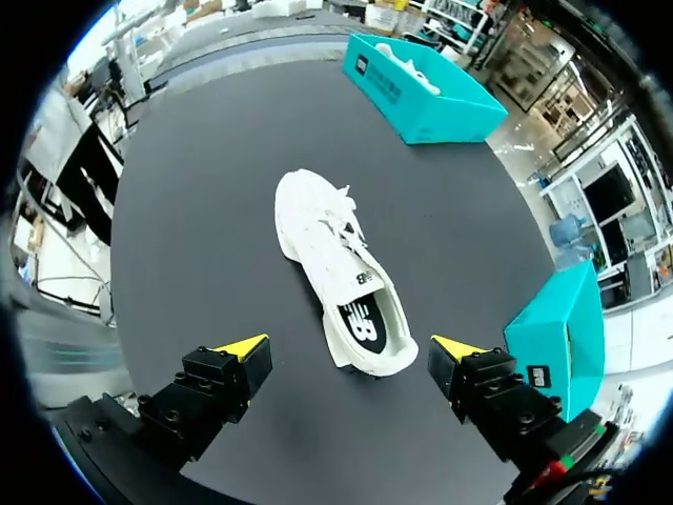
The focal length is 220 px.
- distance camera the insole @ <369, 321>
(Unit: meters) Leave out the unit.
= 0.262
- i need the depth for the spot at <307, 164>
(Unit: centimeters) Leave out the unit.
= 35.6
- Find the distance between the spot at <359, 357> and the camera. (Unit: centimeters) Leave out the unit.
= 20.3
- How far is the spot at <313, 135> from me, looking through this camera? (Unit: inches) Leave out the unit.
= 15.0
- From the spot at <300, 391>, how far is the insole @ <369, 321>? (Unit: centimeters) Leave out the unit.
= 13.7
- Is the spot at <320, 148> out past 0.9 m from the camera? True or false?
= False.
